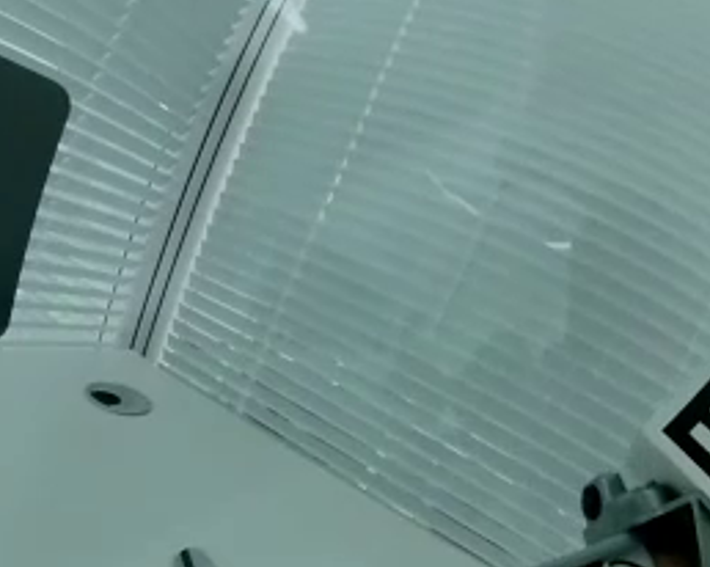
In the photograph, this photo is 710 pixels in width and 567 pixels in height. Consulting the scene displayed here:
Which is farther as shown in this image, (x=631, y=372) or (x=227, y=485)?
(x=631, y=372)

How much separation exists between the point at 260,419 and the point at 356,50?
462 millimetres

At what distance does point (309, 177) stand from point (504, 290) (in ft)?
0.83

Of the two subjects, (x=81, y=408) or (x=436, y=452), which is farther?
(x=436, y=452)

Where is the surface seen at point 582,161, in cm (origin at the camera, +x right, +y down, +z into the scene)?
(22.7, -13.1, 42.1)

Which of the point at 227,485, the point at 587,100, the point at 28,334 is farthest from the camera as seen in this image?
the point at 587,100

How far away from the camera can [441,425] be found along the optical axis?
419mm

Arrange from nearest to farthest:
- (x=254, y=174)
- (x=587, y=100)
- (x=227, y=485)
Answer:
(x=227, y=485) → (x=587, y=100) → (x=254, y=174)

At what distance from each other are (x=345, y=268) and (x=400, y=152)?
0.461 ft

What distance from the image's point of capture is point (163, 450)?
0.953 feet

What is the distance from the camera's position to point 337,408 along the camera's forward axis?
0.45 m

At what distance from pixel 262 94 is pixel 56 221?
0.998ft

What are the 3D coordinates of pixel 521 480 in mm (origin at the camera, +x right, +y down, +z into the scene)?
(177, 189, 386)

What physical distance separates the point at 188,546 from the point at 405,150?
0.44m

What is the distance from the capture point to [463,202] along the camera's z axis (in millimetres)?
451

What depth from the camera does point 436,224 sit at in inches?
17.92

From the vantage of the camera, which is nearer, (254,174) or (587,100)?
(587,100)

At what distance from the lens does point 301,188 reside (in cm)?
50.8

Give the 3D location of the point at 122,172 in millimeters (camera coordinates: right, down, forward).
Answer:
(-246, -135, 426)

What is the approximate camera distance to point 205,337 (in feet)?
1.71

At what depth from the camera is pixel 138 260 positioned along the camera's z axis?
1.584ft

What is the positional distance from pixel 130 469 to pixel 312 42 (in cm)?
53.3

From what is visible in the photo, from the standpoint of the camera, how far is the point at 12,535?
5.37 inches
